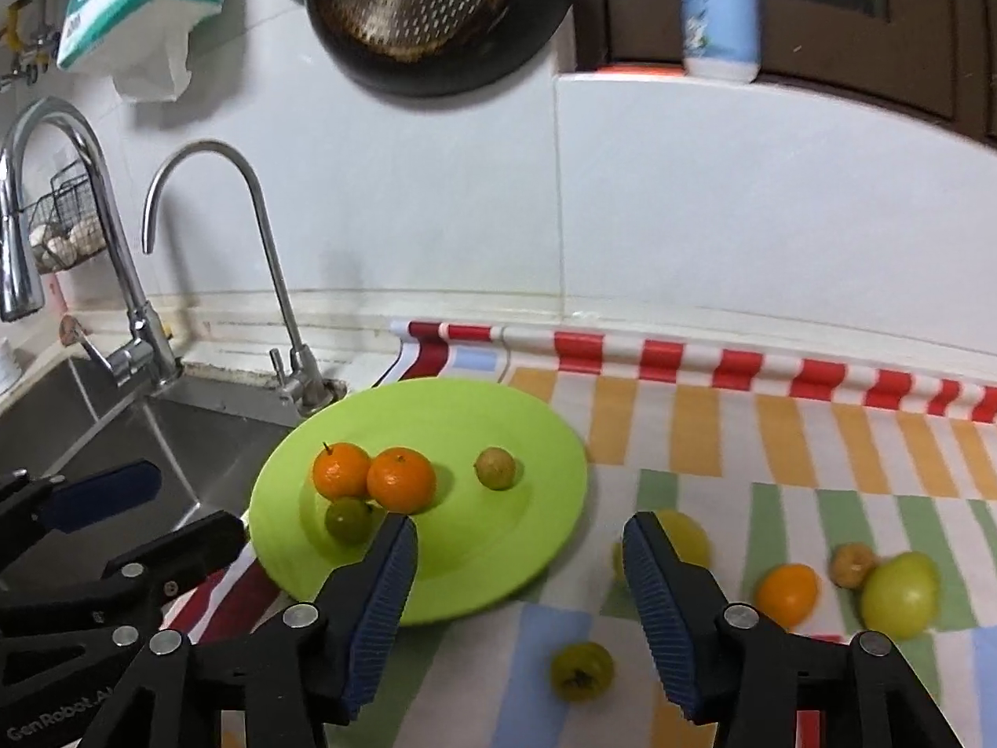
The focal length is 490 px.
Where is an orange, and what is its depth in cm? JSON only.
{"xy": [401, 474], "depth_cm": 27.5}
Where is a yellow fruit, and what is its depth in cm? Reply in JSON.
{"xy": [684, 533], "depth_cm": 21.9}
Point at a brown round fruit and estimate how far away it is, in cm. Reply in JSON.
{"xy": [497, 467], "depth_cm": 29.1}
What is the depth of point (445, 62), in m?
0.29
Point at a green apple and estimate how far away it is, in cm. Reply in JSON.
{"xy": [903, 591], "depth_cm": 16.8}
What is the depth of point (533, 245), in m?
0.39
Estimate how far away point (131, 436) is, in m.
0.42
